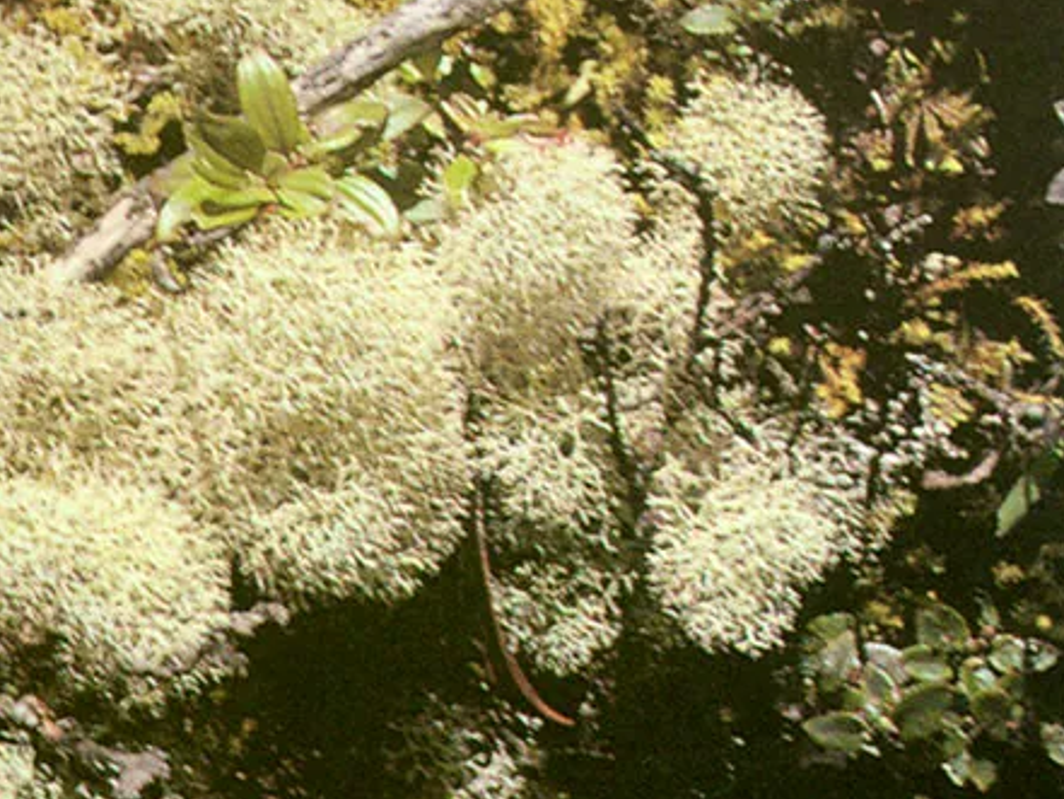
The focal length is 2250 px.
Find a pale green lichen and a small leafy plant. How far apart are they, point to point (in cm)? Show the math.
Pale green lichen: pixel (324, 411), depth ≈ 47.3 cm
Small leafy plant: pixel (925, 691), depth ≈ 49.2 cm
Difference across the image ≈ 14.4 cm
Depth difference = 49.2 − 47.3 = 1.9 cm
Distance = √(difference across the image² + depth difference²) = √(14.4² + 1.9²) = 14.5 cm
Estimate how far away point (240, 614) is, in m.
0.48
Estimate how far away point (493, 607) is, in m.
0.49
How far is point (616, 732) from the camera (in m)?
0.49
